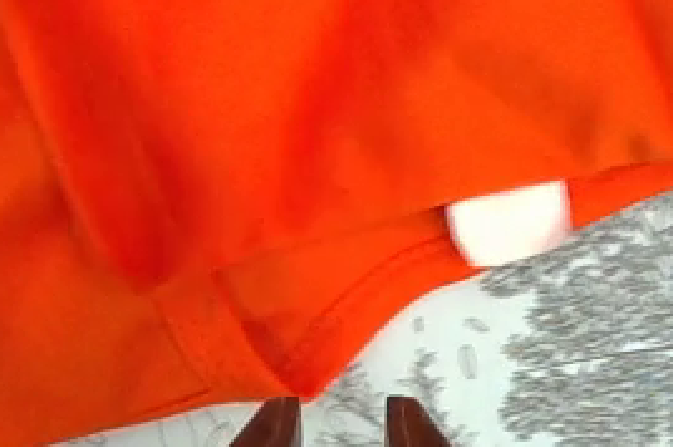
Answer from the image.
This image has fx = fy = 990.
Is the white label at (508,222) too wide to fit between gripper fingers that open to 1.3 inches? Yes or no? No
left or right: which way should the white label at (508,222) move to be centred horizontally in the shot? Left
